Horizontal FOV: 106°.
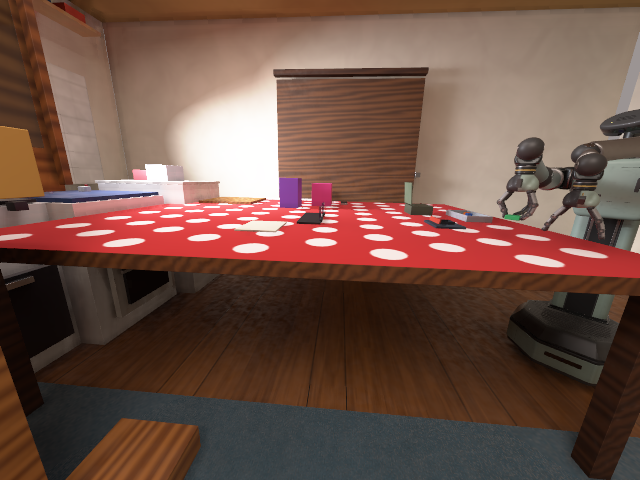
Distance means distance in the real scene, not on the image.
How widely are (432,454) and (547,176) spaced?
1218 millimetres

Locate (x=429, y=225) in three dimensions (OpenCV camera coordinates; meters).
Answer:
(0.563, -0.075, 1.249)

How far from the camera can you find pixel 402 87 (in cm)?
235.6

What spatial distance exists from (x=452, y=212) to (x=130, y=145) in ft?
11.41

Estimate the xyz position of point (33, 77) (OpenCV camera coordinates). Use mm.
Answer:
(-787, -446, 667)

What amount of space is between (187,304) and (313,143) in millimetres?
1921

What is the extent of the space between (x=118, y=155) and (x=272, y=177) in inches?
71.11

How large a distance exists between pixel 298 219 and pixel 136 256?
77.7 centimetres

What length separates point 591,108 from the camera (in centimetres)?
239.7

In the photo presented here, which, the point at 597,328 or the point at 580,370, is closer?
the point at 580,370

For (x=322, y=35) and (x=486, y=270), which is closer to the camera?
(x=486, y=270)

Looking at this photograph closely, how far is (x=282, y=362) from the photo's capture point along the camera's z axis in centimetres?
136.1

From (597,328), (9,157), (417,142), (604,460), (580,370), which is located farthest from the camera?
(417,142)

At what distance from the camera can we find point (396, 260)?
0.70 metres

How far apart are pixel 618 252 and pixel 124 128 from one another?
4071 mm

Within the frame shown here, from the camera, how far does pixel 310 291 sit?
7.272 feet

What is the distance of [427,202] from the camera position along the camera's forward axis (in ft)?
9.00

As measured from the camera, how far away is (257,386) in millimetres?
1202

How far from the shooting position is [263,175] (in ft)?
9.26

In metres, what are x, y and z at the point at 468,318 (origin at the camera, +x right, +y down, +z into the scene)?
(1.121, 0.593, 1.835)

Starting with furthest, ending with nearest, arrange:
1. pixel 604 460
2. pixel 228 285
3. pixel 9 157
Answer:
pixel 228 285 → pixel 604 460 → pixel 9 157

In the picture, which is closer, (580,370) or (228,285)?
(580,370)

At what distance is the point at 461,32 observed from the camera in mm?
2333
